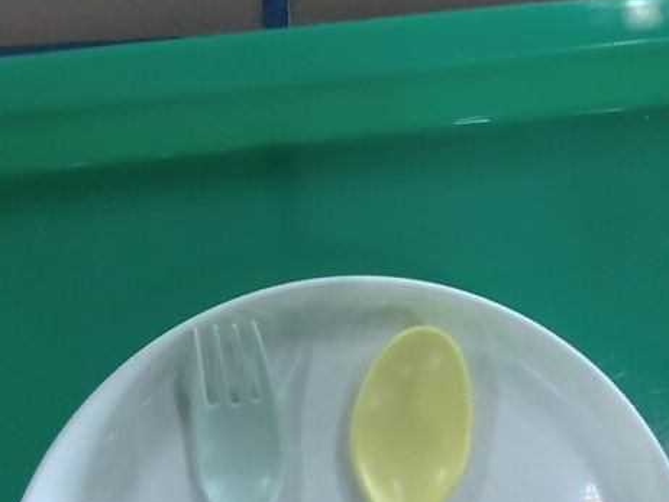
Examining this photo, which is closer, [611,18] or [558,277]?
[611,18]

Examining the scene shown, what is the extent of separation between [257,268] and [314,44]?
6.8cm

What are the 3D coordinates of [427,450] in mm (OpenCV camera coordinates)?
(26, 56, 187)

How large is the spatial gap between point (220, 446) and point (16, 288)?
7.6 cm

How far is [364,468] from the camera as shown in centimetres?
18.7

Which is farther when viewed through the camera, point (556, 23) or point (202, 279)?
point (202, 279)

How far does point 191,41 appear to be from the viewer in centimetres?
16.8

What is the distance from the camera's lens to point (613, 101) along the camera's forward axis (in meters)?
0.199

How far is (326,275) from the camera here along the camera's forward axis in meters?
0.201

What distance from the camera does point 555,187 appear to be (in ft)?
0.662

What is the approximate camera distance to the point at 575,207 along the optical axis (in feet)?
0.662

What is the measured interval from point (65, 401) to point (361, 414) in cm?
8.6

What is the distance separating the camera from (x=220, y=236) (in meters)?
0.200

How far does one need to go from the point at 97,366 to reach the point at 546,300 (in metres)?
0.134

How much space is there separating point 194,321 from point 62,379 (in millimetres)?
52

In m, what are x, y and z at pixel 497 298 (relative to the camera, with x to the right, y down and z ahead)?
(0.049, 0.014, 0.202)

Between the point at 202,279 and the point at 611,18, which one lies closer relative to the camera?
the point at 611,18

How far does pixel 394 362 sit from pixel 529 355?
0.037 metres

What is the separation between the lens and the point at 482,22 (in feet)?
0.556

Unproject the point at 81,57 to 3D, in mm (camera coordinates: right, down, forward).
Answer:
(-62, -48, 168)

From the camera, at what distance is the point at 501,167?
202mm
